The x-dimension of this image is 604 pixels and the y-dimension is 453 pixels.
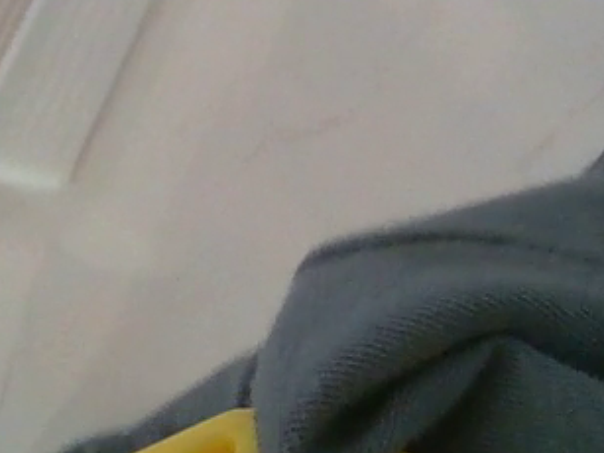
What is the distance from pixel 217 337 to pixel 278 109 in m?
0.14

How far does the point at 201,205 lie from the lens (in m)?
0.49

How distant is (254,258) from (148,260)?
0.10 meters

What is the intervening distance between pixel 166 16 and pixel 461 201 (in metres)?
0.37

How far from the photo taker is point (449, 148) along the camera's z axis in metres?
0.38

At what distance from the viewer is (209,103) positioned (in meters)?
0.54

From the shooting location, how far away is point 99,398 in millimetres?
490

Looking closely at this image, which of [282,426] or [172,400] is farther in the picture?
[172,400]

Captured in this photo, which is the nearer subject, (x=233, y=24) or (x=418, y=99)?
(x=418, y=99)

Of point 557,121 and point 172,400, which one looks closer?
point 557,121

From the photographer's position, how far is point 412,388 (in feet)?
0.27

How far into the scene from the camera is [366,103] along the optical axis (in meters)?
0.43

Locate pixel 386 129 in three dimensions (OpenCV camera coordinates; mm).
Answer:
(44, -52, 409)

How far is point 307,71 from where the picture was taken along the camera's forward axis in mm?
474

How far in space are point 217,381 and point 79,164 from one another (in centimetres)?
29.5

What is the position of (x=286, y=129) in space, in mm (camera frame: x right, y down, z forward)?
(-10, -59, 466)

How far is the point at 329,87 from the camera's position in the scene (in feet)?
1.49

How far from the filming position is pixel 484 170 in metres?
0.36

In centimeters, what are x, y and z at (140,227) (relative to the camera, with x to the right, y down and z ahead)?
(-11.2, 0.0, 53.4)

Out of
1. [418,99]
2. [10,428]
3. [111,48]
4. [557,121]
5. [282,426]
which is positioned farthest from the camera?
[111,48]

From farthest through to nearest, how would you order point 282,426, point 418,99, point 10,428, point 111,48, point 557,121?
point 111,48 → point 10,428 → point 418,99 → point 557,121 → point 282,426

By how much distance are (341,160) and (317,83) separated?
64 millimetres

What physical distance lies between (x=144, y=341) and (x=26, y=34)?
24.4 centimetres
